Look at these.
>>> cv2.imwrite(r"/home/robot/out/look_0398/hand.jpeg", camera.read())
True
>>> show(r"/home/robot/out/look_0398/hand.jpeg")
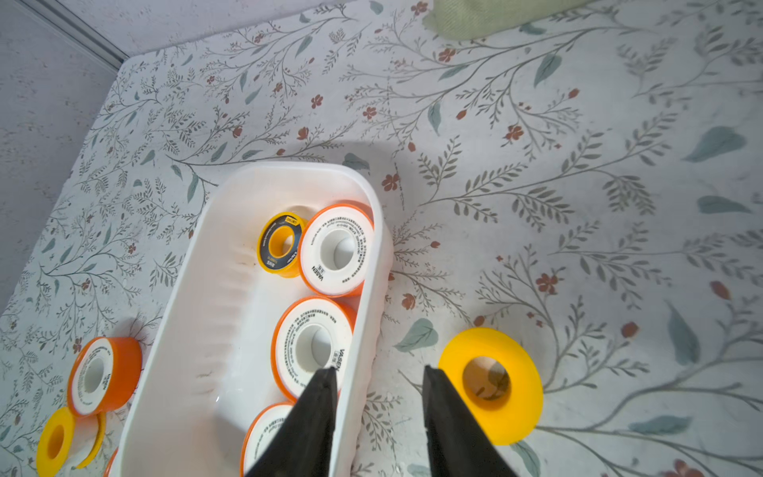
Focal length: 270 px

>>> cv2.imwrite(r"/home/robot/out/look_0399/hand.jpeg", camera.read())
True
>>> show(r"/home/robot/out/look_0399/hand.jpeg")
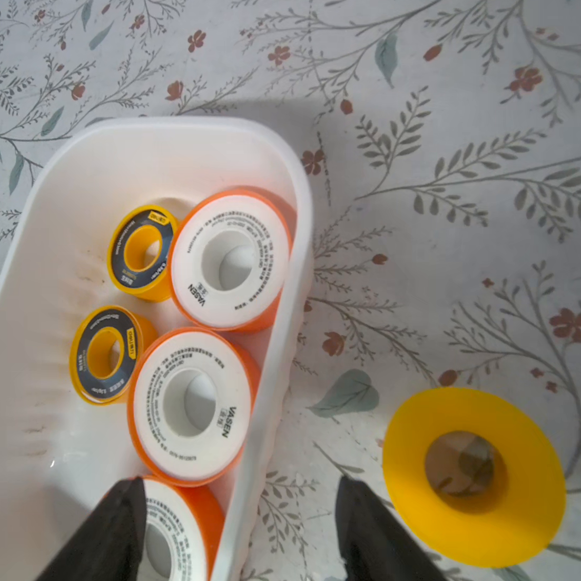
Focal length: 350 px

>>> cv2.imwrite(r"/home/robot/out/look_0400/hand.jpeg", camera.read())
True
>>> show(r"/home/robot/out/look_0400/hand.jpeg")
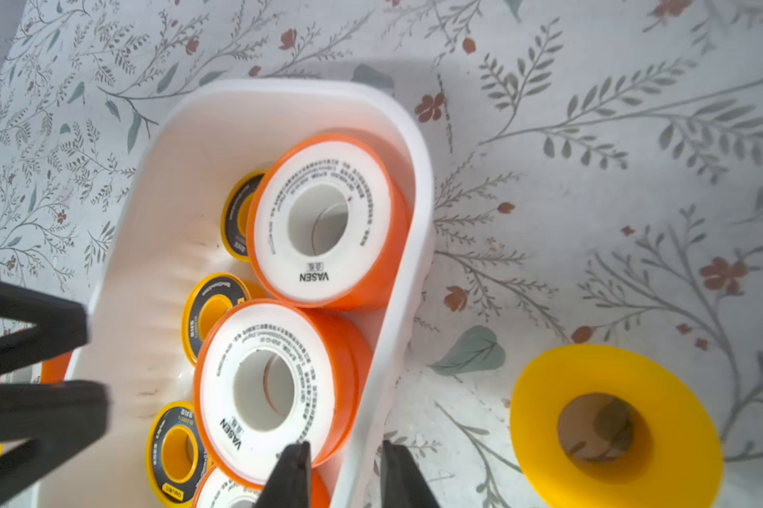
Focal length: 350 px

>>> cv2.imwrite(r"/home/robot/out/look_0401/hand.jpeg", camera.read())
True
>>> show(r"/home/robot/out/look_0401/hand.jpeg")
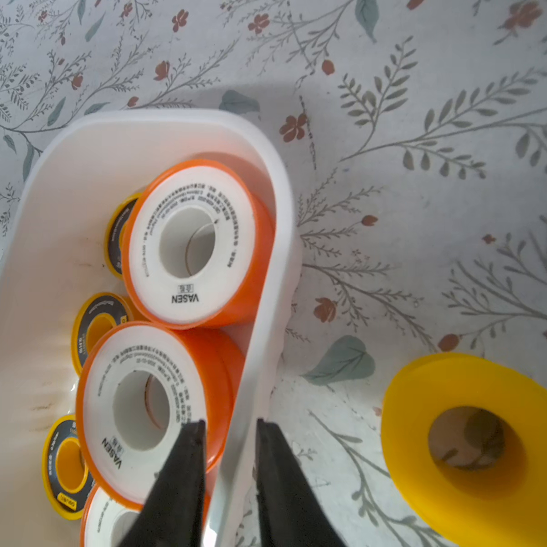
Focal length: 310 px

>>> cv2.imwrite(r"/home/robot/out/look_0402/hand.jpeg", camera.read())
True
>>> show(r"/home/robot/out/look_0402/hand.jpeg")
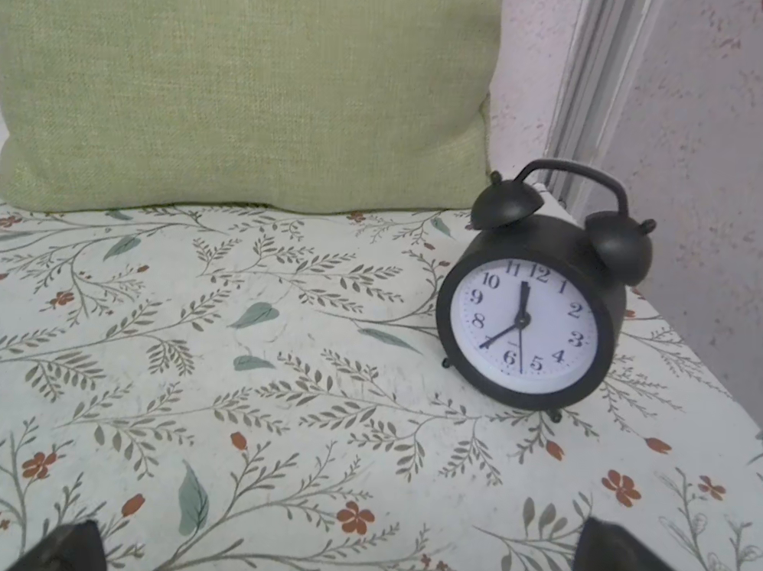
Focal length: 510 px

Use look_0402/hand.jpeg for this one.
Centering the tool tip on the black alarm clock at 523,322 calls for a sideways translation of 91 mm to the right.
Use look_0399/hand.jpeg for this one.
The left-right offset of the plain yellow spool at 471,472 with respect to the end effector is 99 mm to the right.
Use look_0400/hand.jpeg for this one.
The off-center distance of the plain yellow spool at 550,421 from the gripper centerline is 74 mm to the right.
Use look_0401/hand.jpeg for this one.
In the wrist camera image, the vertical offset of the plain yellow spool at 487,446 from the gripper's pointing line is 25 mm down.
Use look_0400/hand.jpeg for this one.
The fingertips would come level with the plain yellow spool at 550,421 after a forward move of 27 mm.
